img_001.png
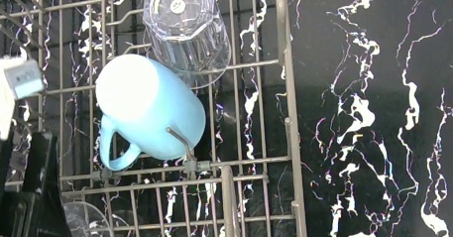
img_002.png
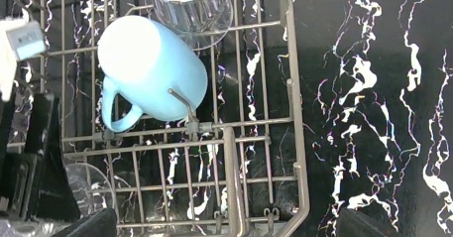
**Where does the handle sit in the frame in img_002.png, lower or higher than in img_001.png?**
higher

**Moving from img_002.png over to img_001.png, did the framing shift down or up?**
up

